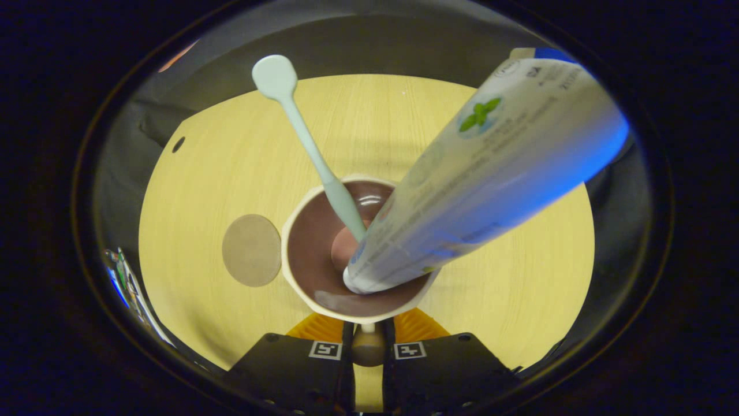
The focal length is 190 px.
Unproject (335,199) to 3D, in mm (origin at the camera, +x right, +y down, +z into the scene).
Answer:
(-18, -7, 91)

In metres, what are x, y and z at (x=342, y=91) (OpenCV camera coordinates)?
(-0.047, -0.226, 0.237)

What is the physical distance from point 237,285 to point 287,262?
15.7cm

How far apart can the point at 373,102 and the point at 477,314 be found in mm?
334

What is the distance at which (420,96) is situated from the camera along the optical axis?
23.0cm

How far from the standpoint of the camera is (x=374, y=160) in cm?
19.9

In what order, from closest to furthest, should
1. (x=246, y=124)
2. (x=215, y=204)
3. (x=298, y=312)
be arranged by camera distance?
(x=298, y=312), (x=215, y=204), (x=246, y=124)

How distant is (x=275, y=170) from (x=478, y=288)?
0.902 feet

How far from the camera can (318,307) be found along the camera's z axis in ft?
0.238

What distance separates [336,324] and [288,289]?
0.099 meters

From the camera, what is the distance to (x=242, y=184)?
0.635 feet

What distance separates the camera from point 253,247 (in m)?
0.173

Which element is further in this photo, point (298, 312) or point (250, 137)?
point (250, 137)

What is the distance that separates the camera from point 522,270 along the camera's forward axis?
15.3 centimetres

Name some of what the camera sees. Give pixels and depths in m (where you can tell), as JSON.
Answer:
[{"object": "pale green toothbrush", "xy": [305, 139]}, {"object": "round brown coaster", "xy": [251, 251], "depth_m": 0.172}, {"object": "cream cup", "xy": [288, 231], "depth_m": 0.087}, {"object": "wooden desk", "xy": [219, 174], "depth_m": 0.199}]

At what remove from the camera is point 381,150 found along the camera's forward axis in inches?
7.95

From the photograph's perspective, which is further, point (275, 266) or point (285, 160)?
point (285, 160)

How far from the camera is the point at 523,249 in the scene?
0.525 ft
